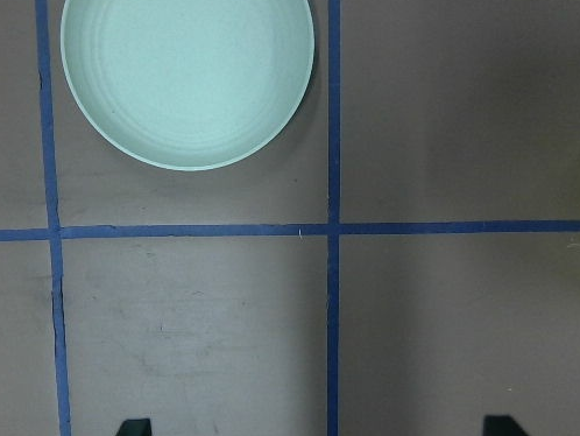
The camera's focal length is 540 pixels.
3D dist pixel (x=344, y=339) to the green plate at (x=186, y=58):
28 cm
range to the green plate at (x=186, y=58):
45 cm
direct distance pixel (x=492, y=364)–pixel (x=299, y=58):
32 cm
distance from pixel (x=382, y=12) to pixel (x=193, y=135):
19 cm
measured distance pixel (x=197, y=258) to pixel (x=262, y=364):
11 cm
